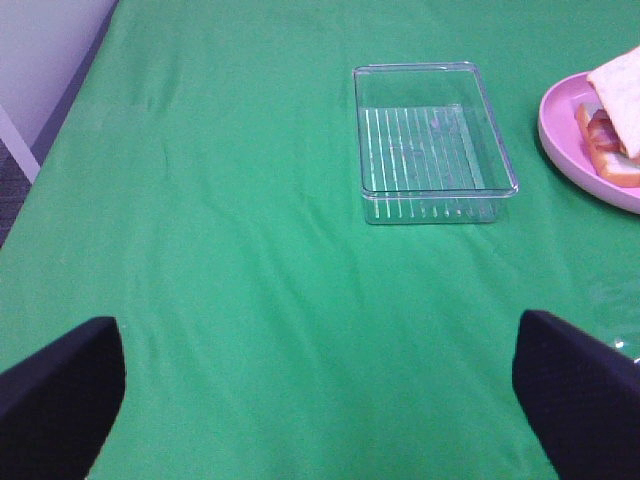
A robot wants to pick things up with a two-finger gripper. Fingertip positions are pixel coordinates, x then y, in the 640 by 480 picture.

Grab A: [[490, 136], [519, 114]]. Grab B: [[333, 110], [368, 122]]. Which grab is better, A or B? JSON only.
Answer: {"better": "B", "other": "finger_hits_object"}

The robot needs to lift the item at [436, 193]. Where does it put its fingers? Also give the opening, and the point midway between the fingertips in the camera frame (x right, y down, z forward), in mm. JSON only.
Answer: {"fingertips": [[463, 136], [503, 135]], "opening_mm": 40, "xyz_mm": [168, -83, 502]}

